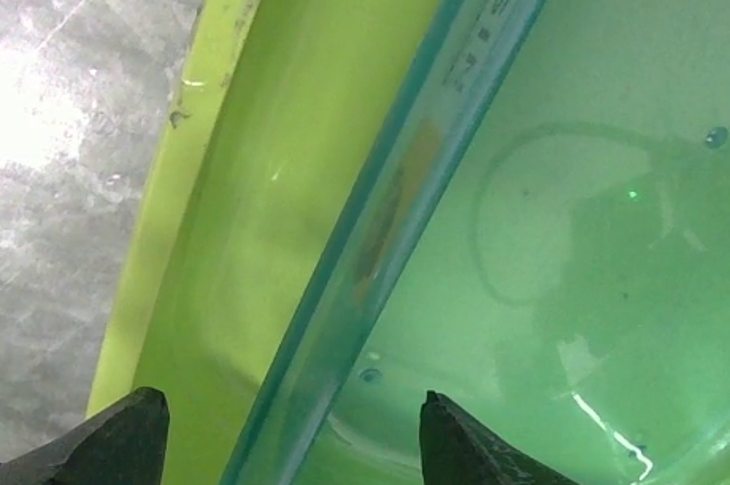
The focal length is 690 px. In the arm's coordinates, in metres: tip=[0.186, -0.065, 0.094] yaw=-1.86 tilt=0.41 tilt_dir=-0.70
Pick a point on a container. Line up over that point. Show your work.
Container: at (659, 251)
Going straight down, the gripper lands at: (290, 403)
Offset right in the image ~ 0.142 m
Offset up in the image ~ -0.006 m (measured parallel to the ground, though from here the point appears above the landing spot)
Image right, in the arm's axes = (cos(yaw), sin(yaw)) = (cos(-1.86), sin(-1.86)) = (-0.285, -0.958)
Image up, in the arm's axes = (-sin(yaw), cos(yaw)) = (0.958, -0.285)
Move = offset right * image right + offset up * image up = 0.142 * (-0.285, -0.958) + (-0.006) * (0.958, -0.285) = (-0.046, -0.134) m
New position = tip + move = (0.186, -0.065) + (-0.046, -0.134) = (0.140, -0.199) m
Distance to move = sqrt((-0.046)**2 + (-0.134)**2) = 0.142 m
Already lined up (within 0.02 m)? 0.142 >= 0.02, so no
